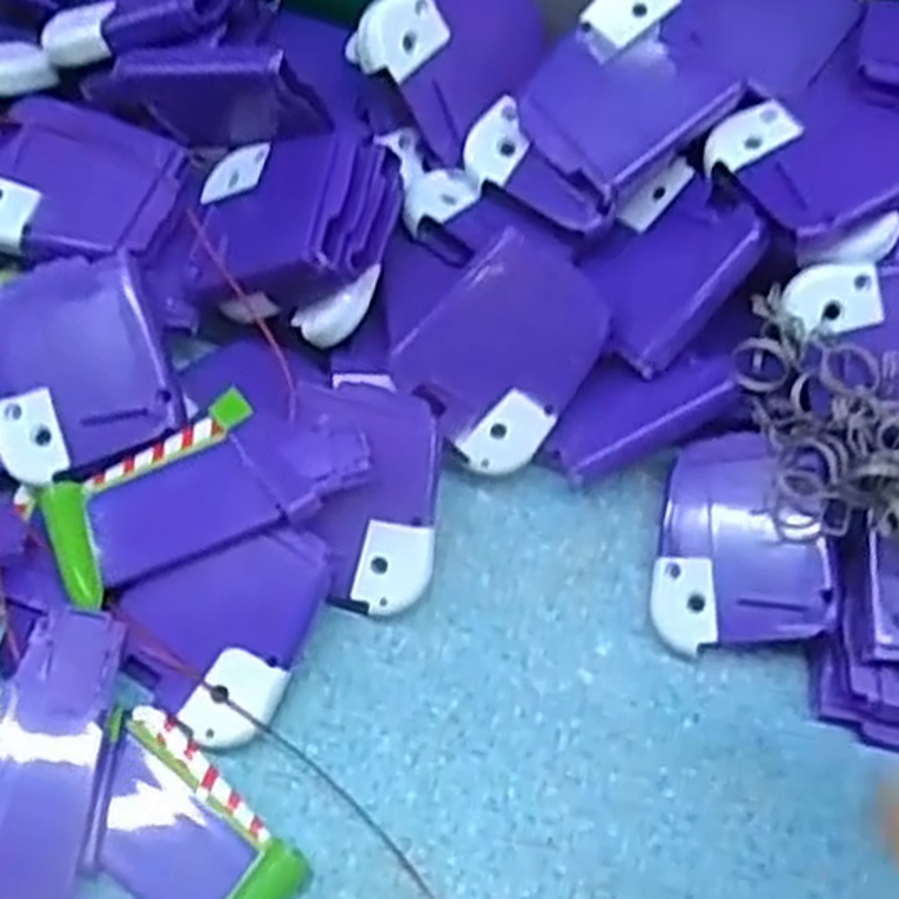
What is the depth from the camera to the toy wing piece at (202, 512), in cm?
31.9
